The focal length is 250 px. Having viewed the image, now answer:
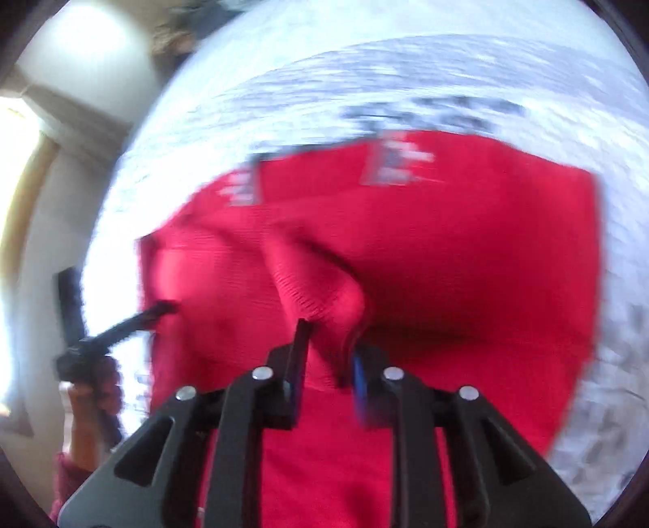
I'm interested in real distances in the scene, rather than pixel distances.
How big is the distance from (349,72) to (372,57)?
0.133 feet

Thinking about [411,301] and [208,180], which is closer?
[411,301]

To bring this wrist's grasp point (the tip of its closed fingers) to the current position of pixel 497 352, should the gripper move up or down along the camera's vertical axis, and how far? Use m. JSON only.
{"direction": "down", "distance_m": 0.022}

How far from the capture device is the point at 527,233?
13.1 cm

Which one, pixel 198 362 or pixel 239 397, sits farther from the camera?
pixel 198 362

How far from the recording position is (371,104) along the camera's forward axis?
215 millimetres

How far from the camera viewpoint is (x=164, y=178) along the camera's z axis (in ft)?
1.097

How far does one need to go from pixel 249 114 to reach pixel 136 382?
0.411m

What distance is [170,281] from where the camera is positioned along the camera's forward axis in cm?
24.0

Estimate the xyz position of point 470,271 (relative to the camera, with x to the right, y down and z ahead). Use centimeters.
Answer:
(9.7, 0.3, 14.7)

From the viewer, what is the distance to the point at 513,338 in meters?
0.133

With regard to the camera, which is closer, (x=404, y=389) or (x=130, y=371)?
(x=404, y=389)

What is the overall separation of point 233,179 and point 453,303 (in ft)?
0.835

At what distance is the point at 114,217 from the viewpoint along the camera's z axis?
0.402m

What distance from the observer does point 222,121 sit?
31.1 centimetres

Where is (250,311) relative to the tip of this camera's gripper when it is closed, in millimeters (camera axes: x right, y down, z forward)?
(-63, 1, 68)

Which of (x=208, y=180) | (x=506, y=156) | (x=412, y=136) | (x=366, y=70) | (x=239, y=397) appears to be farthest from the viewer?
(x=208, y=180)

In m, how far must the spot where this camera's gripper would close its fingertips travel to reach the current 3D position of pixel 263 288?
0.087

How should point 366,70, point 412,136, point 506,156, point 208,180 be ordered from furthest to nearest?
1. point 208,180
2. point 366,70
3. point 412,136
4. point 506,156

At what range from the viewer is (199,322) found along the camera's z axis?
0.217m

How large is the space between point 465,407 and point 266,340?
0.531 ft

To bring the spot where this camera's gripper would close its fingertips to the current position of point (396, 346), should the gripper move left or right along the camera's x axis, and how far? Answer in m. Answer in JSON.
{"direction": "right", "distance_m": 0.047}

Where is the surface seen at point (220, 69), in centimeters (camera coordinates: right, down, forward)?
(-23.7, -44.5, 39.4)

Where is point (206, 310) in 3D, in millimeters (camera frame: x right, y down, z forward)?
(-113, 41, 214)

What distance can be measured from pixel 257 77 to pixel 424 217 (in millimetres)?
366

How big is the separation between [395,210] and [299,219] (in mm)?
80

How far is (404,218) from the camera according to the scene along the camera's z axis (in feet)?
0.554
